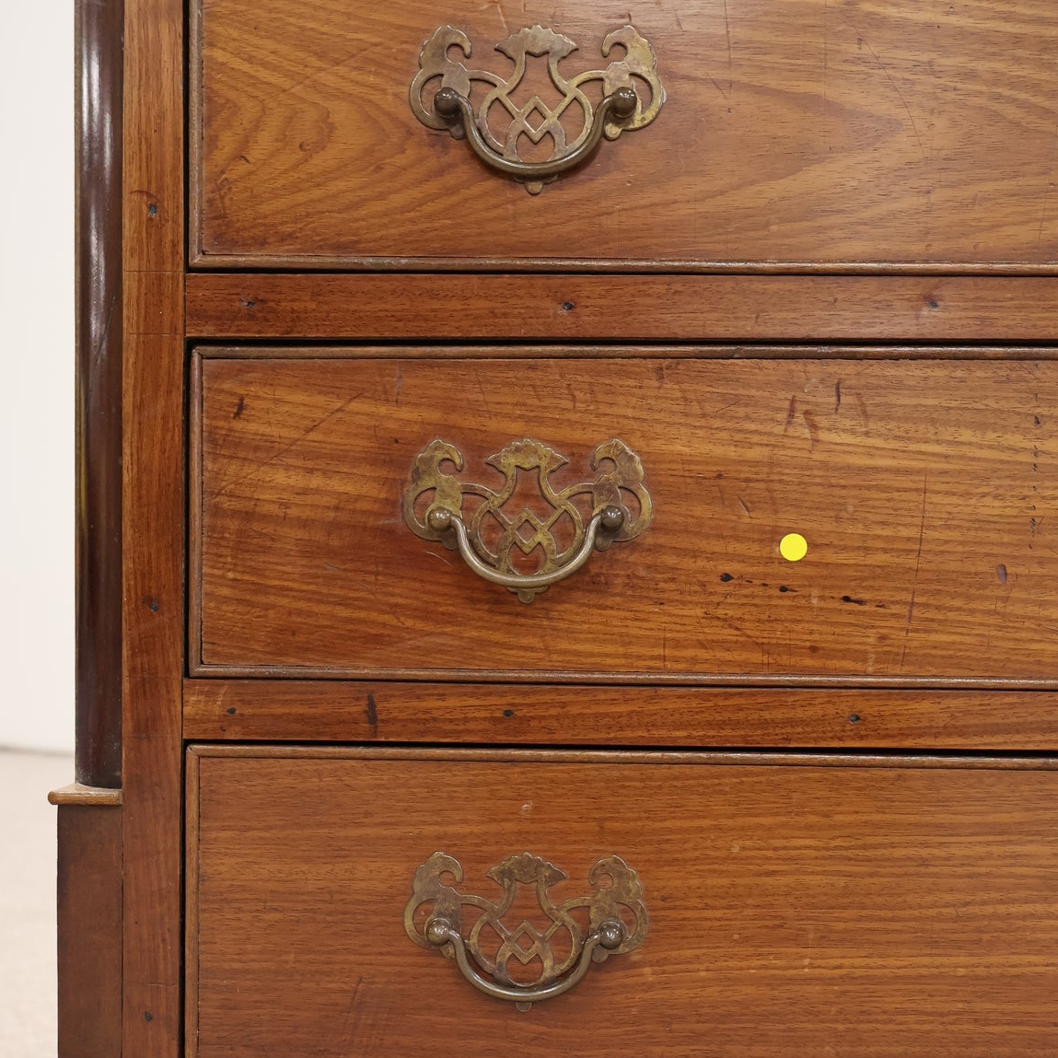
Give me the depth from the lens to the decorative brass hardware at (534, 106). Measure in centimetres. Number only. 83.3
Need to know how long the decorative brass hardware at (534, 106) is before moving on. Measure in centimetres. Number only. 11.0
